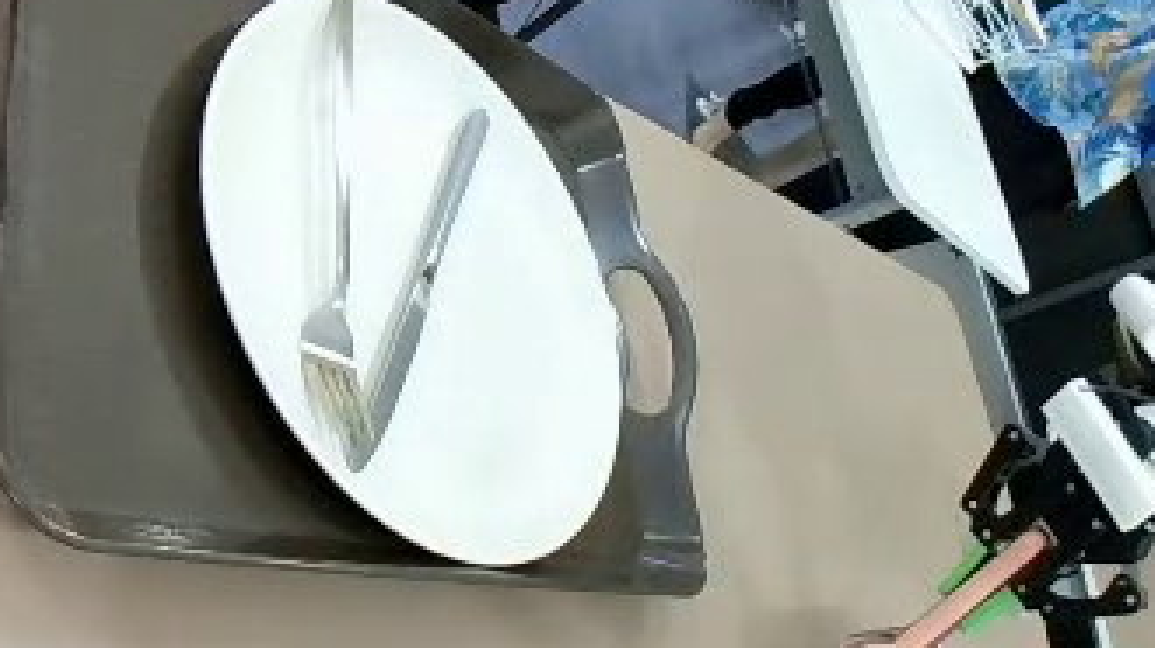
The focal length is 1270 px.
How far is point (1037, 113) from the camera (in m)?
2.277
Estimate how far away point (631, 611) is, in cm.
60.9
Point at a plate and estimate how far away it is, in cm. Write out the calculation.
Position in the image: (495, 373)
Edge pixels: (273, 6), (545, 551)
Size in pixels = √((545 − 273)² + (551 − 6)²) = 609 px
Real size ≈ 24.9 cm
Distance from the camera = focal length × real size / size in pixels = 1270 × 24.9 / 609 = 51.9 cm
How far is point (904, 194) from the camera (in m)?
1.446
